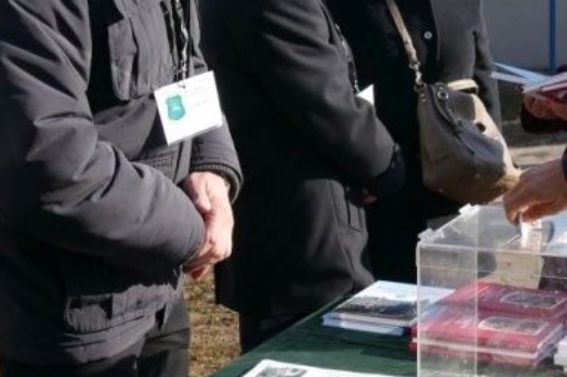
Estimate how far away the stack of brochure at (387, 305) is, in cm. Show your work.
Opposite edges: (322, 324), (453, 291)
Actual span: about 31.6 cm
Span in pixels = sqrt((453 - 322)^2 + (324 - 291)^2) = 135 px
Focal length: about 1110 px
Distance from the camera = focal length * actual span / span in pixels = 1110 * 31.6 / 135 = 259.8 cm
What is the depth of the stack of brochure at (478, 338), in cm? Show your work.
Opposite edges: (414, 329), (557, 342)
Actual span: about 25.9 cm
Span in pixels = sqrt((557 - 414)^2 + (342 - 329)^2) = 144 px
Distance from the camera = focal length * actual span / span in pixels = 1110 * 25.9 / 144 = 199.6 cm
